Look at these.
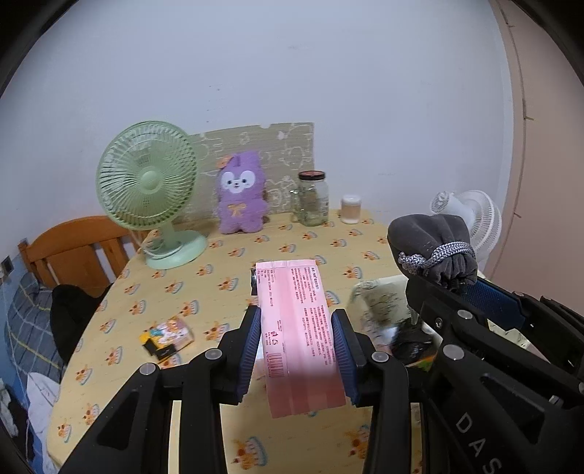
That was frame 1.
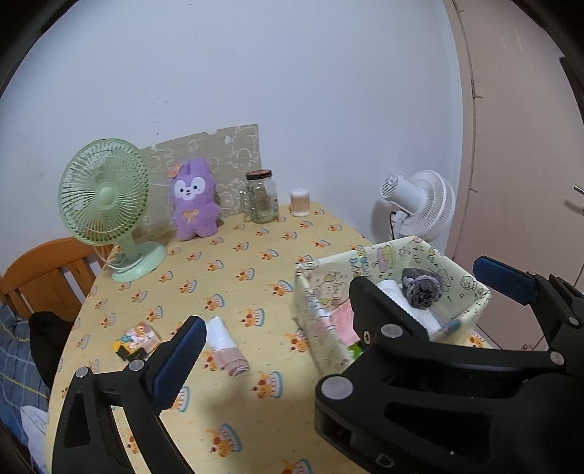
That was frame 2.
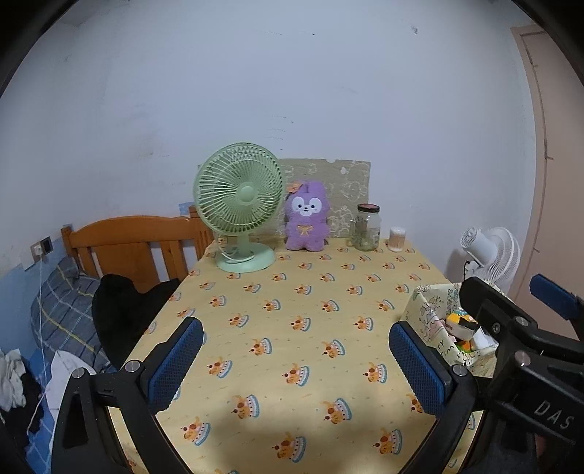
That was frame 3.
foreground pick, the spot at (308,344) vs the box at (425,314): The box at (425,314).
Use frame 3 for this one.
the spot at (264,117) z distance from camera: 637 millimeters.
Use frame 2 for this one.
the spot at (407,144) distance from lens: 787 millimeters.
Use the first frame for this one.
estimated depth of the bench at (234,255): 499 millimeters.
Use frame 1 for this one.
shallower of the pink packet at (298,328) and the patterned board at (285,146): The pink packet.
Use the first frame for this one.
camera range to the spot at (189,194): 430 millimeters.
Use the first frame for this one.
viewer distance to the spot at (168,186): 370 millimeters.
